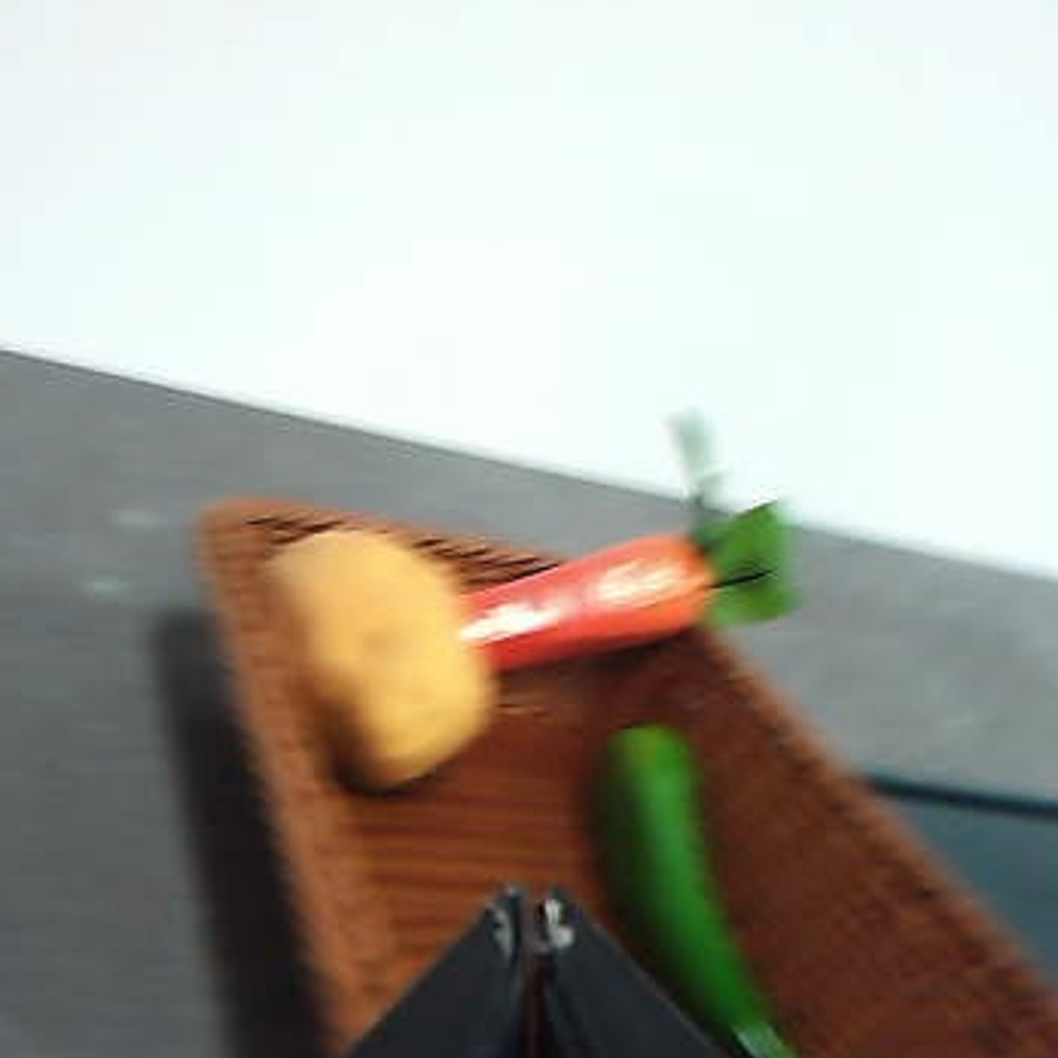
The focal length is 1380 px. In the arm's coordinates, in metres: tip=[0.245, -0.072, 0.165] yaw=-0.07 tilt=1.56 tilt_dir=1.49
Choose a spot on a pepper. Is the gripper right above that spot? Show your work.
Pepper: at (672, 891)
Where the gripper would land: below the picture
Offset right in the picture ~ 0.080 m
Offset up in the picture ~ 0.222 m
Picture right, in the arm's axes = (cos(yaw), sin(yaw)) = (cos(-0.07), sin(-0.07)) = (0.998, -0.070)
Picture up, in the arm's axes = (-sin(yaw), cos(yaw)) = (0.070, 0.998)
Move = offset right * picture right + offset up * picture up = 0.080 * (0.998, -0.070) + 0.222 * (0.070, 0.998) = (0.095, 0.216) m
New position = tip + move = (0.245, -0.072) + (0.095, 0.216) = (0.340, 0.144) m
Distance to move = sqrt(0.095**2 + 0.216**2) = 0.236 m
Lined up (within 0.02 m)? 0.236 >= 0.02, so no
